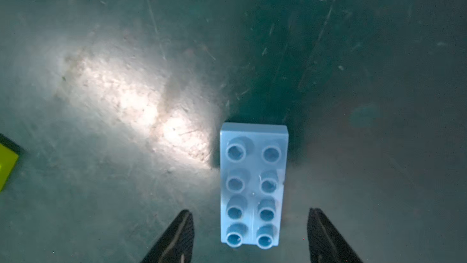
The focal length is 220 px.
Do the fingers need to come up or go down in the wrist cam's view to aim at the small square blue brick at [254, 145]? up
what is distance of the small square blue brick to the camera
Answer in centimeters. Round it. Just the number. 10
